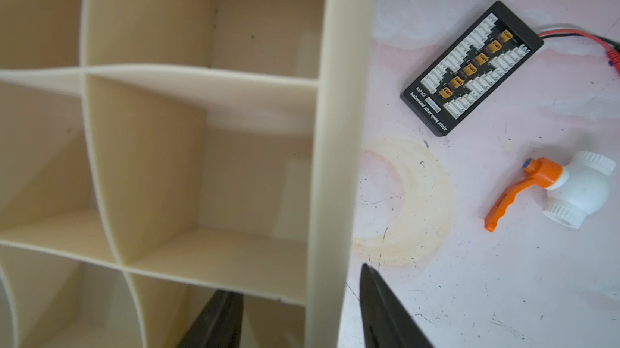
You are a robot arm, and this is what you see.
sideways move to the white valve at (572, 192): 10.8 in right
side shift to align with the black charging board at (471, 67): 7.6 in right
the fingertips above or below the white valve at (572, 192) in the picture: below
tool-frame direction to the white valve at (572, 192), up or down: down
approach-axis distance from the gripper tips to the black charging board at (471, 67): 9.1 in
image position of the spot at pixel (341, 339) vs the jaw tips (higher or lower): lower
